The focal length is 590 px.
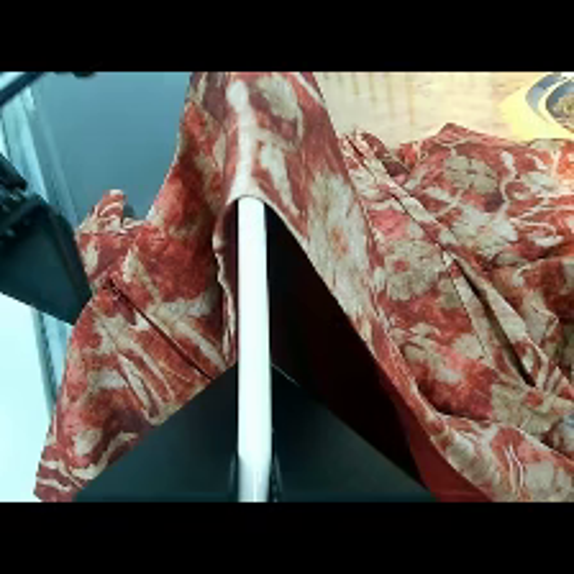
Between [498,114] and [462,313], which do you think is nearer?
[462,313]

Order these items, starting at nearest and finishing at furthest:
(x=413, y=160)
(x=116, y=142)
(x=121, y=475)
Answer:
(x=121, y=475)
(x=413, y=160)
(x=116, y=142)

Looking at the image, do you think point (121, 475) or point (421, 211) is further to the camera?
point (421, 211)

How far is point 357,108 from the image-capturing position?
0.669m

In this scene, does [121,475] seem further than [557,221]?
No

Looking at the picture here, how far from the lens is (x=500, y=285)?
16.47 inches

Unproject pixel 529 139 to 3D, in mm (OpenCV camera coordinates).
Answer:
(263, -167, 555)

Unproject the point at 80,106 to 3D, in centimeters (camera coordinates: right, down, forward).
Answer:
(-24.9, -31.3, 87.2)

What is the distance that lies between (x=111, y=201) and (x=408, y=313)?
40.1 centimetres

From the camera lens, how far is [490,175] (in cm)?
48.3

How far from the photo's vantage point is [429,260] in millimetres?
428

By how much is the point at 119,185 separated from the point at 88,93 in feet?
0.863

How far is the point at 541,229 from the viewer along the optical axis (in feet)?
1.426

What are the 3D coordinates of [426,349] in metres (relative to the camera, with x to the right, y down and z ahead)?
(0.120, 0.022, 0.396)

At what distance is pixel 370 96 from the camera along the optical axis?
26.65 inches

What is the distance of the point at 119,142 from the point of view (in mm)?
777

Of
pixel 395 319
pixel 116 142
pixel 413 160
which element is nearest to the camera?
pixel 395 319

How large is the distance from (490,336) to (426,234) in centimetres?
8.7

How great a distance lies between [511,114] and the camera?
59.1 centimetres

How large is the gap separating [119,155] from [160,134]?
0.194 ft

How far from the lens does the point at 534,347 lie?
0.395 metres

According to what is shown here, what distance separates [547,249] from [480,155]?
0.120 m

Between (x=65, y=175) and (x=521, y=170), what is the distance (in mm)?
547
